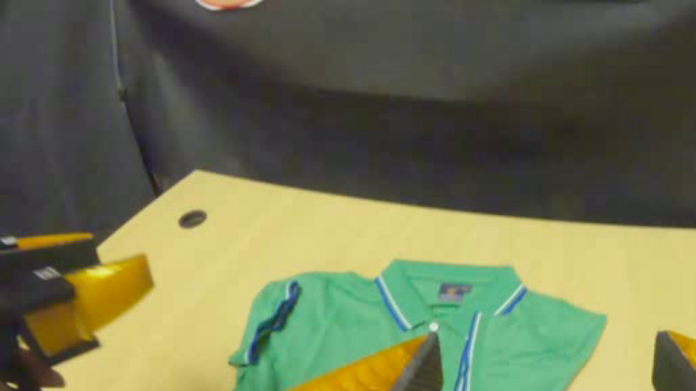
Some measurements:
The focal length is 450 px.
Input: If I'm looking through this camera, how far away is the spot at (253, 123)?
A) 70.7 in B) 32.2 in
Output: B
Input: What's the as-the-crow-flies distance from the spot at (549, 226) to the spot at (314, 165)?
A) 37.2 in B) 17.0 in C) 7.8 in D) 3.6 in
Output: B
Input: Tell me how far into the scene the spot at (549, 226) sits, measured from the camera.
A) 41.6 in B) 21.2 in C) 81.7 in D) 10.8 in
Output: B
Input: What depth would a depth sensor at the camera report for the spot at (202, 218)?
A) 56.3 in B) 28.0 in
Output: B
Input: What is the Euclidean distance between the spot at (214, 108) and the spot at (253, 123)?
A) 4.7 in B) 1.3 in C) 9.1 in D) 2.5 in
Output: A
Input: For the spot at (314, 165) and the spot at (286, 313), whose distance to the camera is larger?
A) the spot at (314, 165) B) the spot at (286, 313)
Output: A
Input: Which has the lower depth value, the spot at (257, 207) or the spot at (214, 108)?
A) the spot at (214, 108) B) the spot at (257, 207)
Output: B
